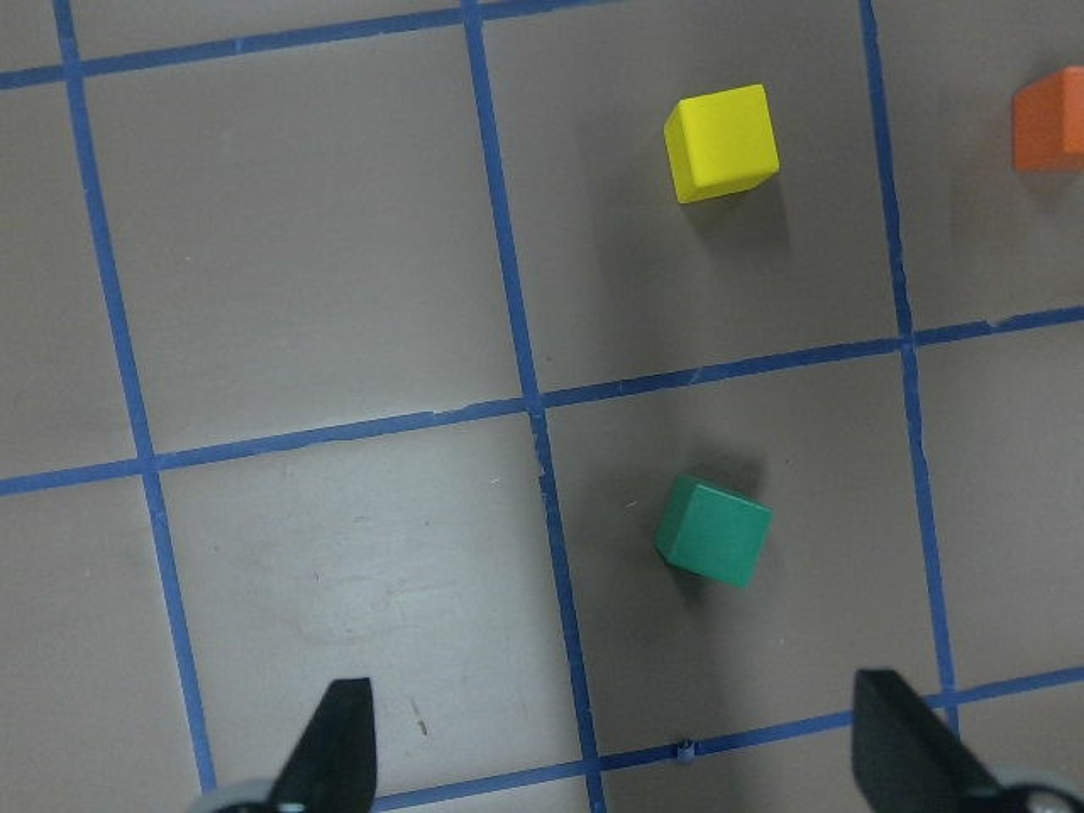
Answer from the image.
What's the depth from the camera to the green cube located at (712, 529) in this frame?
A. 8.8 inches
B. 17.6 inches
B
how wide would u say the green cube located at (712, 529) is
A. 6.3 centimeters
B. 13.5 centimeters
A
